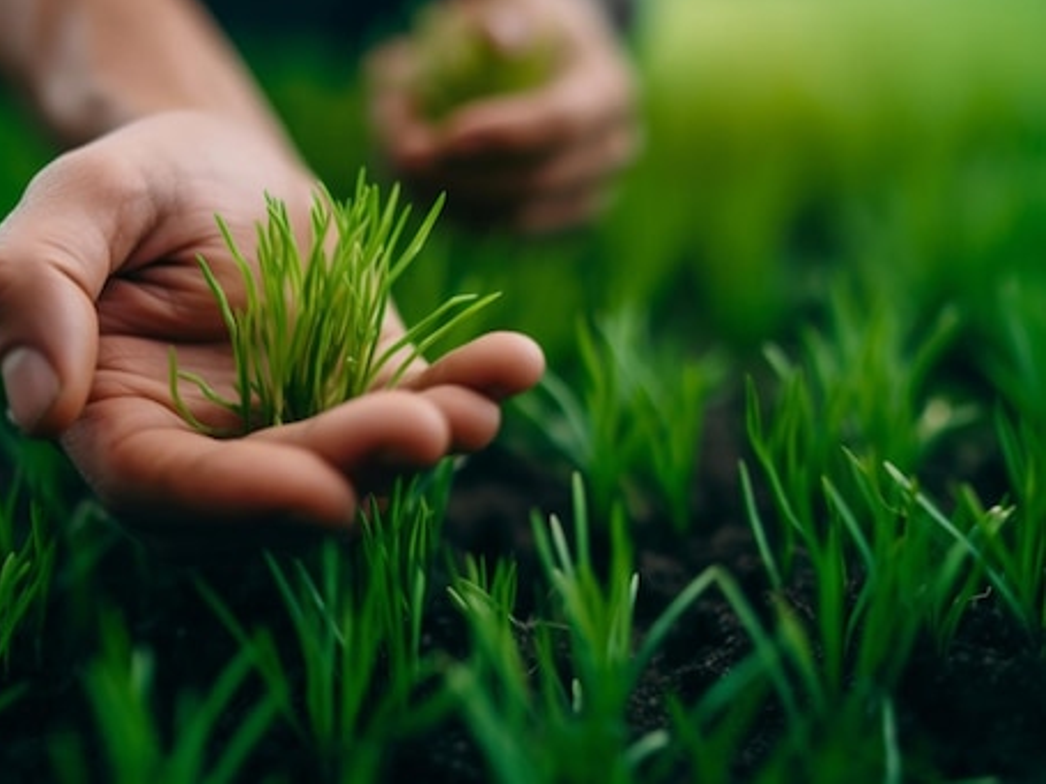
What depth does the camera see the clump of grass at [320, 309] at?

Close to 48.5cm.

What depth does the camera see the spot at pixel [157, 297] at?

Close to 50.9cm.

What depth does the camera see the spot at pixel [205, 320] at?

Close to 51.4cm.

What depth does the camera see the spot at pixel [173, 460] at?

Close to 45.5cm.

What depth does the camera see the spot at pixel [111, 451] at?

Close to 46.9cm.

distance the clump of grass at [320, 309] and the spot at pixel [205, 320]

Looks like 4.0cm.

